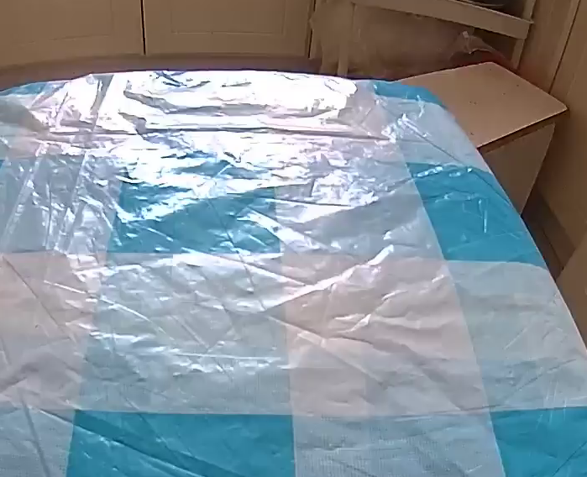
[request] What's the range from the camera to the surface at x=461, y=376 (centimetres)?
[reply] Close to 14.0 cm.
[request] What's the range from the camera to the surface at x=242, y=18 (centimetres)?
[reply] Close to 108.7 cm.
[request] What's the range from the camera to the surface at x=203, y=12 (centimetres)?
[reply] Close to 106.9 cm.
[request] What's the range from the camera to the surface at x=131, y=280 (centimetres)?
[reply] Close to 15.2 cm.
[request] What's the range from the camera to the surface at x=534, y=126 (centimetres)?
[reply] Close to 70.6 cm.
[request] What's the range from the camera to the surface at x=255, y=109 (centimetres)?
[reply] Close to 23.3 cm.
